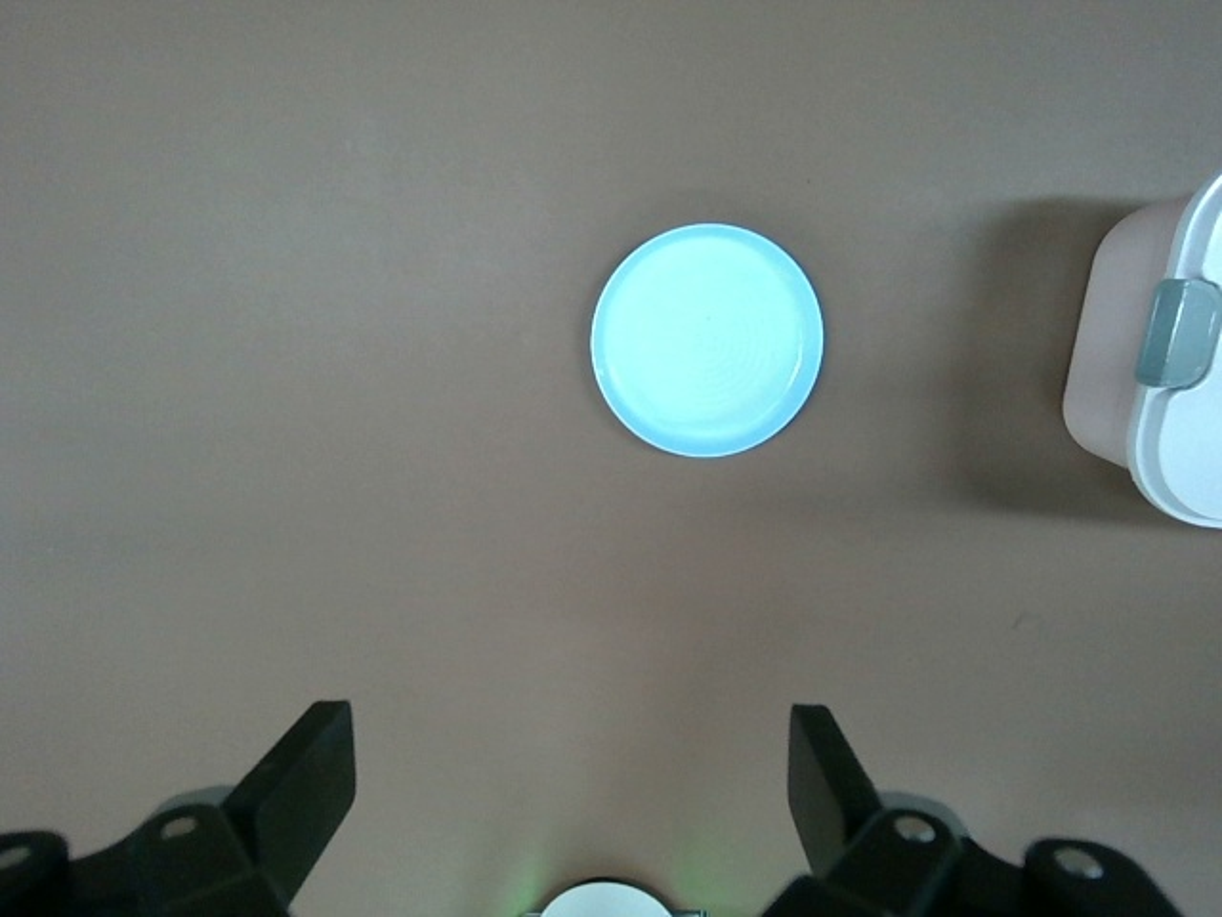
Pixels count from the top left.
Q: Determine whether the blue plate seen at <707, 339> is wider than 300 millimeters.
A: No
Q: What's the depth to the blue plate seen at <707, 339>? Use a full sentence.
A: The distance between the lens and the blue plate seen at <707, 339> is 60.7 centimeters.
